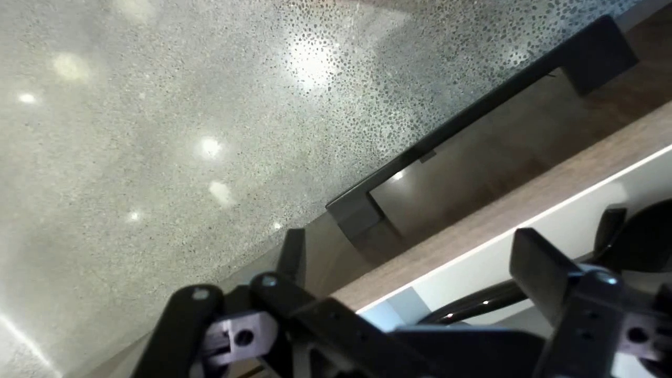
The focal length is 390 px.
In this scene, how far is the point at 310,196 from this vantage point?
1.16 metres

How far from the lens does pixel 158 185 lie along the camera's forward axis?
4.137ft

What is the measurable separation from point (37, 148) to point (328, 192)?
1.01 m

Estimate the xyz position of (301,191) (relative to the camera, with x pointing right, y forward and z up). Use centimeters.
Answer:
(-11.3, 115.9, -0.1)

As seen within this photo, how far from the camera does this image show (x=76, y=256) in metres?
1.45

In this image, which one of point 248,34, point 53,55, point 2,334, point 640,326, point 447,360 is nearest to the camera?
point 447,360

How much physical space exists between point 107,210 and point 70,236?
22.4 cm

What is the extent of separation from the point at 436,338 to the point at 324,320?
0.03 metres

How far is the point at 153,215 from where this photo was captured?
1306mm

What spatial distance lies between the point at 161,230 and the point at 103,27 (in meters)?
0.65

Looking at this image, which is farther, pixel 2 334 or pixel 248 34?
pixel 2 334

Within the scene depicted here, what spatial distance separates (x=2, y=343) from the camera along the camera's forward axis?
1.74 meters

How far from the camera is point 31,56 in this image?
1.19 metres

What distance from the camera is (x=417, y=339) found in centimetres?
9.5

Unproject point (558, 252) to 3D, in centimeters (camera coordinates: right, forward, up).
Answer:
(7.6, 13.4, -2.1)

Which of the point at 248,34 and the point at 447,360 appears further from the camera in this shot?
the point at 248,34

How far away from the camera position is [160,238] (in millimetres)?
1333

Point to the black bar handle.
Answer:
(441, 137)
